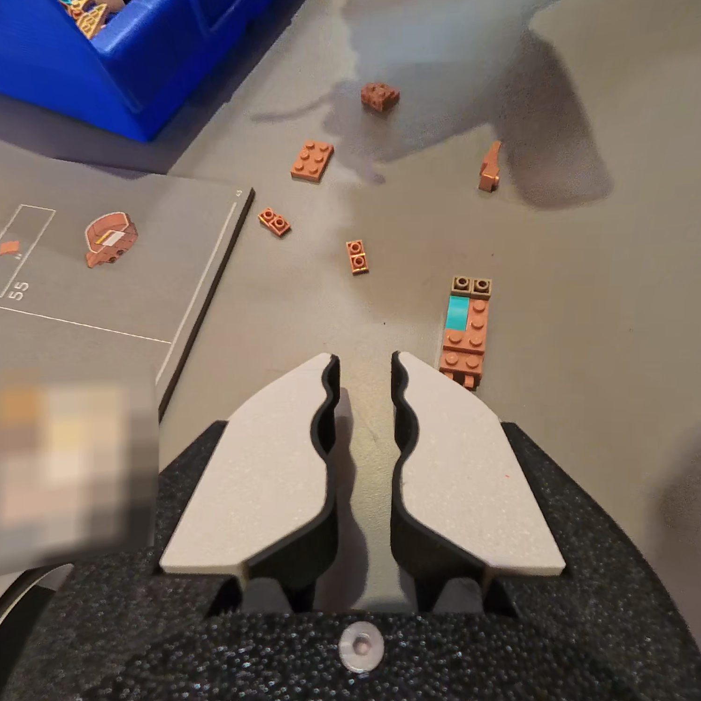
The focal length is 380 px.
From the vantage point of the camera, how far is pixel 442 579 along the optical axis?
6.3 centimetres

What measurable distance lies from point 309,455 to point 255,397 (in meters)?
0.028

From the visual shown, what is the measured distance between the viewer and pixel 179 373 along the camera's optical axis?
0.564 feet

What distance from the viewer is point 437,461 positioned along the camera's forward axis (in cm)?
7.9

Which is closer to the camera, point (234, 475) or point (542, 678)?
point (542, 678)

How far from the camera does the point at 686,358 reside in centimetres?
15.2

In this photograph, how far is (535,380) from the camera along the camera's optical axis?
155 mm

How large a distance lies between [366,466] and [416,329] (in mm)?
65

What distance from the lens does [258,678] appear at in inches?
1.67

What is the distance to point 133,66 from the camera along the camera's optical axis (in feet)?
0.638

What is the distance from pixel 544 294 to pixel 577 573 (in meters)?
0.140

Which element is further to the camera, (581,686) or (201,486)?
(201,486)

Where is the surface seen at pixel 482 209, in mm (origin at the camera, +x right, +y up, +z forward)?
(67, 68, 195)

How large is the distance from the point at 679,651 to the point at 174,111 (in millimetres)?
307

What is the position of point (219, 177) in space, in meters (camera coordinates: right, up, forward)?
(-0.071, 0.091, 0.221)

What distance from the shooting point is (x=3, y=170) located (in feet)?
0.779

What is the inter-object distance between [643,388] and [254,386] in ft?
0.533

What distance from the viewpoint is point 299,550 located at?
6.5 centimetres

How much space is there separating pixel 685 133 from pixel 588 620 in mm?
258

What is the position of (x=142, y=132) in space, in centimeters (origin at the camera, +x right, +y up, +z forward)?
(-11.3, 11.6, 22.7)

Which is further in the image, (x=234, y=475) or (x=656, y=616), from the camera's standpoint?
(x=234, y=475)
